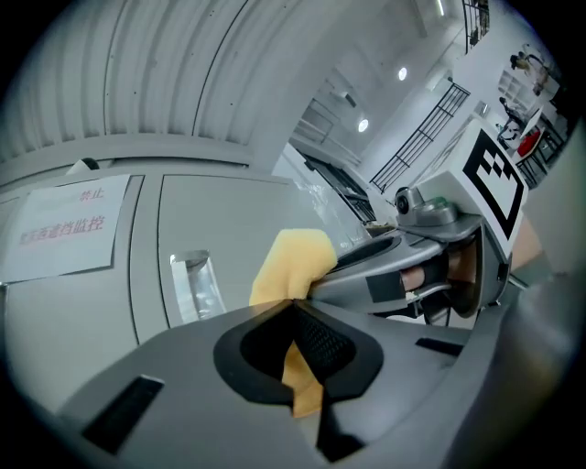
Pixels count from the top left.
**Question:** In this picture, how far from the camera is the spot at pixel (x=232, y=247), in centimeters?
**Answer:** About 16.2 cm.

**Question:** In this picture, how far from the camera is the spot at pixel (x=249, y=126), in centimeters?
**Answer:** About 103.6 cm.

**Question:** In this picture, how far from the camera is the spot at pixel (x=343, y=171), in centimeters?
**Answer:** About 526.8 cm.

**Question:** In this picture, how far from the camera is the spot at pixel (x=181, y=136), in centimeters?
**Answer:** About 77.7 cm.

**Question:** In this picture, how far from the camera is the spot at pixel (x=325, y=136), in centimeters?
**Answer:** About 396.5 cm.

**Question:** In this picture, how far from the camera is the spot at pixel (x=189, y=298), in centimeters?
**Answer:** About 10.6 cm.

